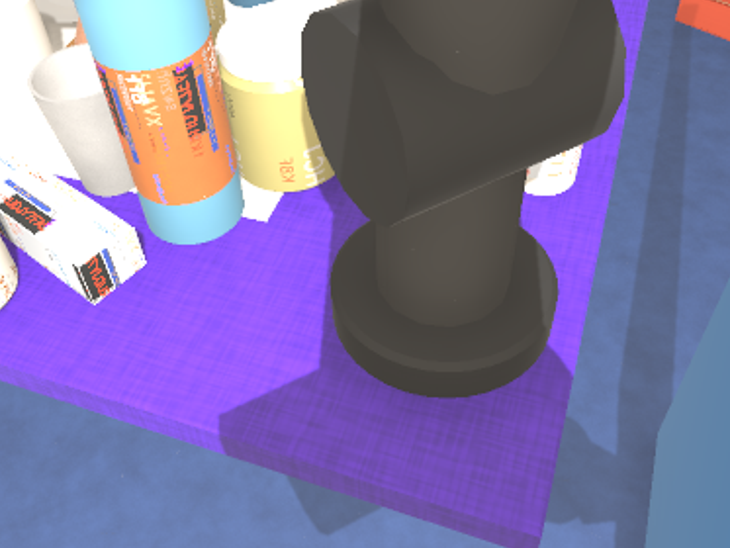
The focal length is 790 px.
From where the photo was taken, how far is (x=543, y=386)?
48.2 cm

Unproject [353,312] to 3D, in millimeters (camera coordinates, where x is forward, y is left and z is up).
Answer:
(479, 7, -23)

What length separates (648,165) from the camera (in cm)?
183.8

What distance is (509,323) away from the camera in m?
0.470

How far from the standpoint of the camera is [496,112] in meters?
0.343

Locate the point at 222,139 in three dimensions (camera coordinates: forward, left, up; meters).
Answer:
(0.525, 0.096, 0.091)

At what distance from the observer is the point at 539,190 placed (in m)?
0.588

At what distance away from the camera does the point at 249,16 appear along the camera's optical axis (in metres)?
0.555

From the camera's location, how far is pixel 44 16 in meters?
0.764

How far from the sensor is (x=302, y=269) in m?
0.550

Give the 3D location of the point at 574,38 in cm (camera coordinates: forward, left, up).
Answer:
(35.1, -9.1, 10.3)

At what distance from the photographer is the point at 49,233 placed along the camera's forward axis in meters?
0.525
